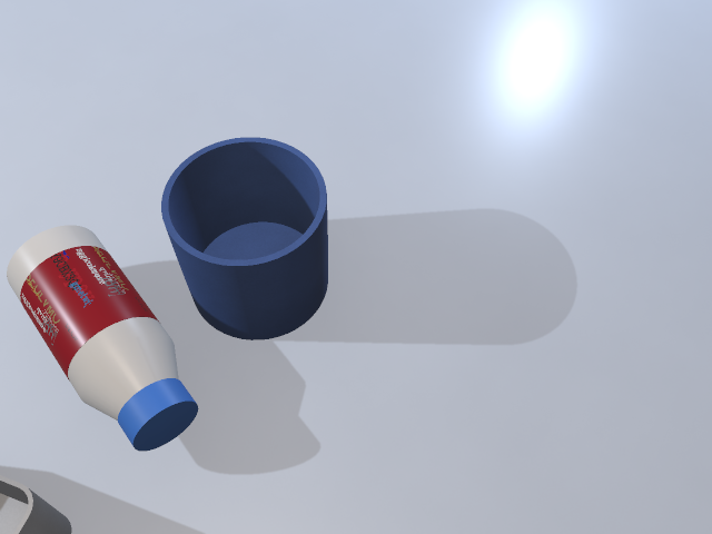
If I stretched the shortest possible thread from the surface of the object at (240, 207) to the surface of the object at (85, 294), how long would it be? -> around 0.8 inches
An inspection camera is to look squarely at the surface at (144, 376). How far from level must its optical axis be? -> around 63 degrees
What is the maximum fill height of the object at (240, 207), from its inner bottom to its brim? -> around 2.3 inches
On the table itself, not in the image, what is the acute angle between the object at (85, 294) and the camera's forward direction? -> around 40 degrees
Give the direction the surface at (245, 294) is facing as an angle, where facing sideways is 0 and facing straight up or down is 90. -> around 1 degree
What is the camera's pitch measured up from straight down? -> around 33 degrees
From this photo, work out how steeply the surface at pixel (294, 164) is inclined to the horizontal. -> around 90 degrees
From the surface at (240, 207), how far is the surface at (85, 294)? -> around 3.6 inches
